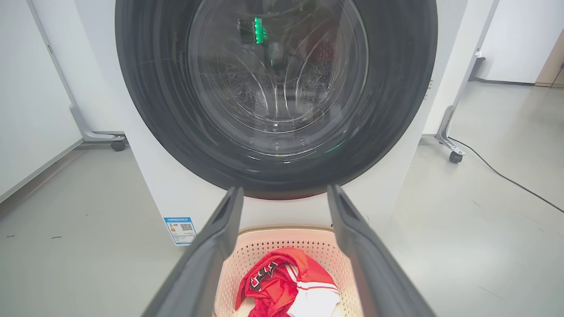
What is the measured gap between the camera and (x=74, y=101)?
95.5 centimetres

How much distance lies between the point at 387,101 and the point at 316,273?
0.366 m

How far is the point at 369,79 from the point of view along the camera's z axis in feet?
1.186

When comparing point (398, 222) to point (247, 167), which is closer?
point (247, 167)

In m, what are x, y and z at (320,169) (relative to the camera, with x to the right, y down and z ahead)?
(0.076, 0.002, 0.432)

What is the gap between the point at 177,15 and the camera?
0.332 meters

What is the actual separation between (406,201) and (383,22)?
758 millimetres

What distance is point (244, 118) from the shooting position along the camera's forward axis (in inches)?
17.12

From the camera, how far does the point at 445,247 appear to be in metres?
0.719

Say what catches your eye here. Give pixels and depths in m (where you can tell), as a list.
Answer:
- basket [287, 239]
- door [145, 110]
- clothes [287, 281]: 0.458 m
- dark cable [506, 178]

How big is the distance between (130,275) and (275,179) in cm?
38.8

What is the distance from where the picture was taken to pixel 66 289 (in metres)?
0.413

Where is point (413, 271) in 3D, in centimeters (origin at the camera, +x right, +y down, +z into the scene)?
(37.9, 29.8, 60.7)

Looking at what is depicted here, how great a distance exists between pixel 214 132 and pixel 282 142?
0.458 ft

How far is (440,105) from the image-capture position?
1056 millimetres

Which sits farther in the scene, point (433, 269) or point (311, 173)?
point (433, 269)

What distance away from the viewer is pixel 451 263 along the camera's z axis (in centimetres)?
66.7
